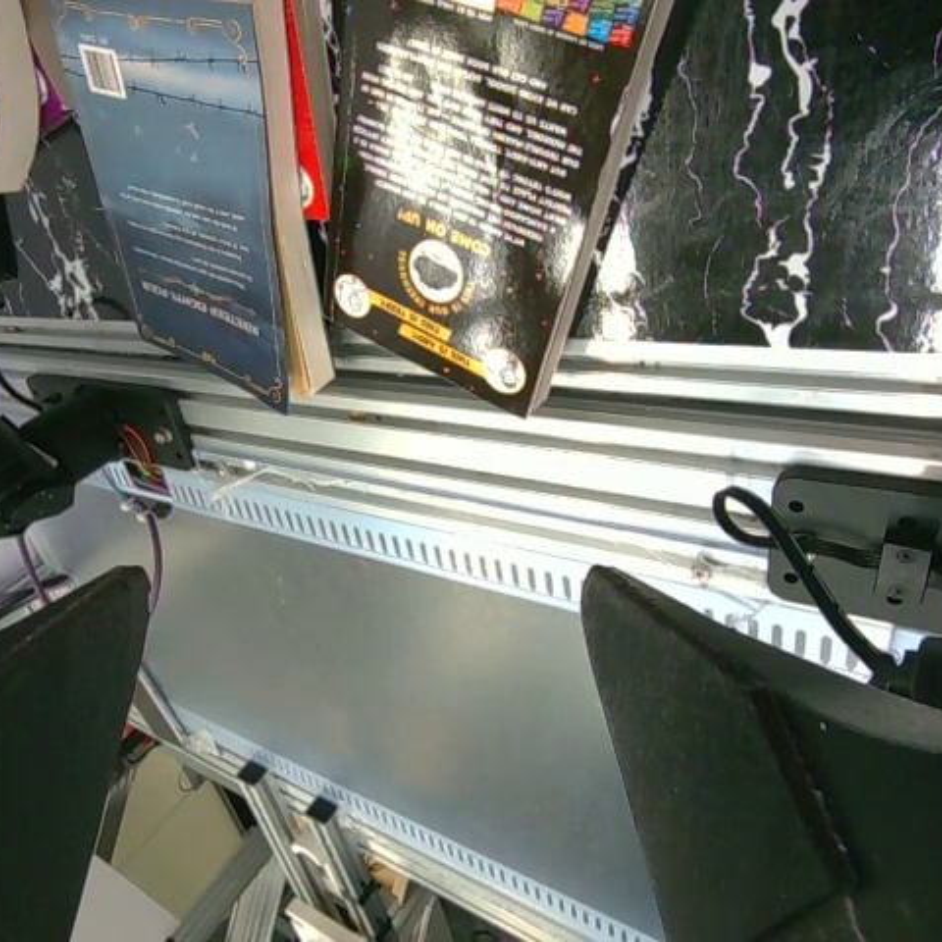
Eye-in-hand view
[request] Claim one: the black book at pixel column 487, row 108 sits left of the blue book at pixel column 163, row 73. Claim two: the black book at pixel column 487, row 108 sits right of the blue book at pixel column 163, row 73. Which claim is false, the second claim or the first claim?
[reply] the first claim
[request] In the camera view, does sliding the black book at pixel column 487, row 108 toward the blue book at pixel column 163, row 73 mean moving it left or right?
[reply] left
